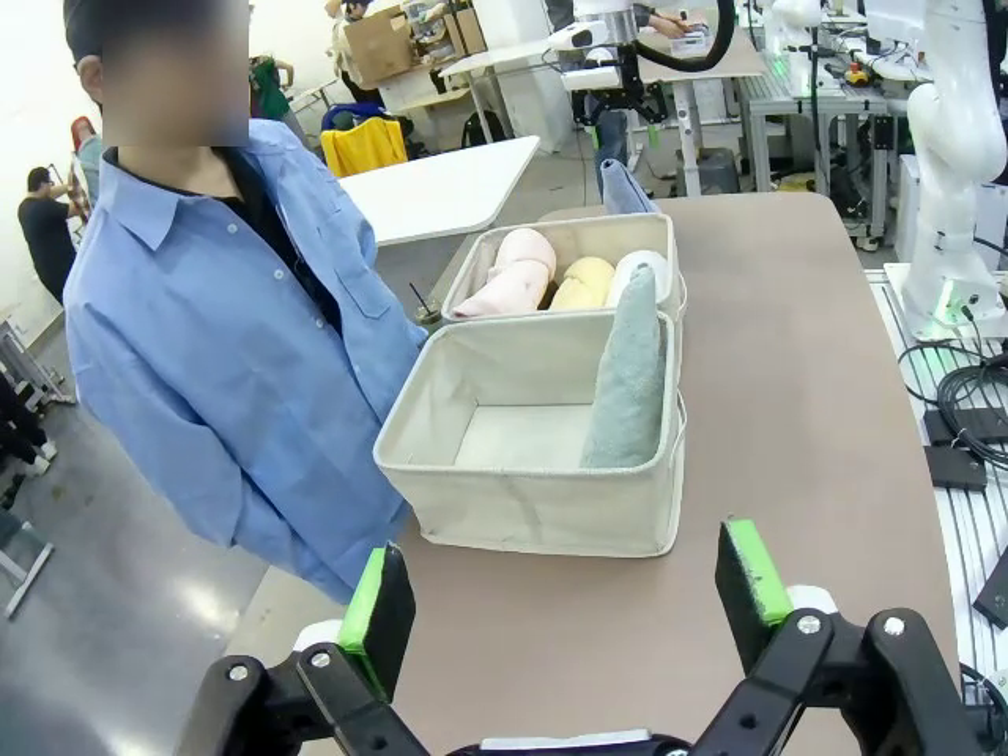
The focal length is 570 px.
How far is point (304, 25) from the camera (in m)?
3.859
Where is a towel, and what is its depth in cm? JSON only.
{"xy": [624, 429], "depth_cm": 53.6}
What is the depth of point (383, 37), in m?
3.330
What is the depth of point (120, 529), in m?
2.186
